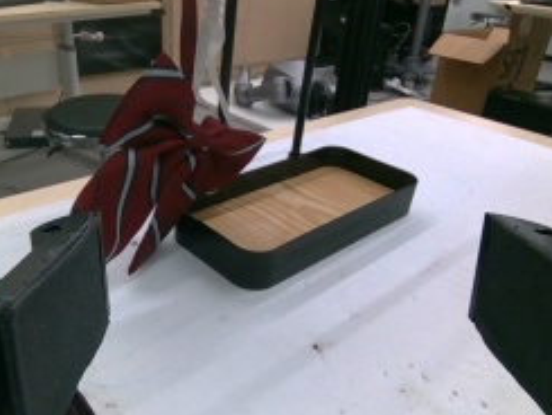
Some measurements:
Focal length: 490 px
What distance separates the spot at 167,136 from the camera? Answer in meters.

About 0.278 m.

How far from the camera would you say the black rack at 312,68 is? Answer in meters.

About 0.408 m.

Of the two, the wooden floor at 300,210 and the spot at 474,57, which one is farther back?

The spot at 474,57.

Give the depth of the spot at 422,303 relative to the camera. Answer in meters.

About 0.321 m.

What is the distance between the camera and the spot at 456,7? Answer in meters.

About 3.868 m.

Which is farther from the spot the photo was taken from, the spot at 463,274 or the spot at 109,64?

The spot at 109,64.

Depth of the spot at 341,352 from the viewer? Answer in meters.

About 0.273 m.

